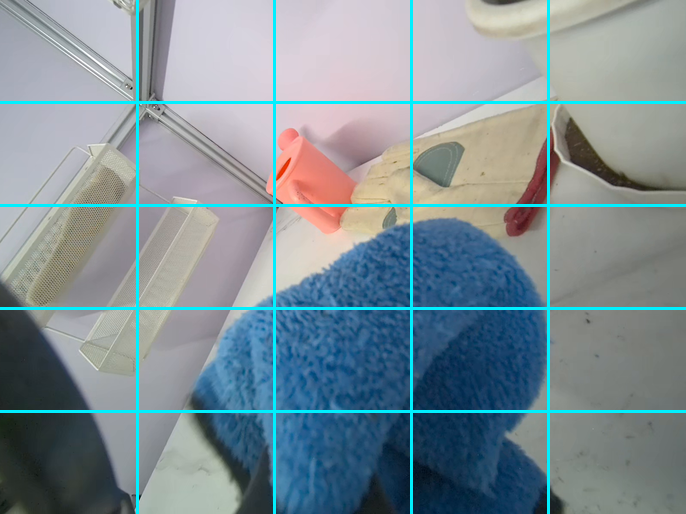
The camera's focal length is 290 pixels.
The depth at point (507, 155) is 10.6 in.
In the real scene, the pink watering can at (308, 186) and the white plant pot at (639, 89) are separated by 12.5 in, point to point.
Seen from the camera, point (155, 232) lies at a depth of 23.6 in.
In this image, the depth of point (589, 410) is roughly 6.5 in.
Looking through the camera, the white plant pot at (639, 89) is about 5.3 in away.
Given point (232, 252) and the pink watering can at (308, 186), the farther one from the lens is point (232, 252).
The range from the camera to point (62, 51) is 20.6 in.
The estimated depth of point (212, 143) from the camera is 27.1 in.
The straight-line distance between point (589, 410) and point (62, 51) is 36.3 in.
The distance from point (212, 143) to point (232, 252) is 10.4 in.
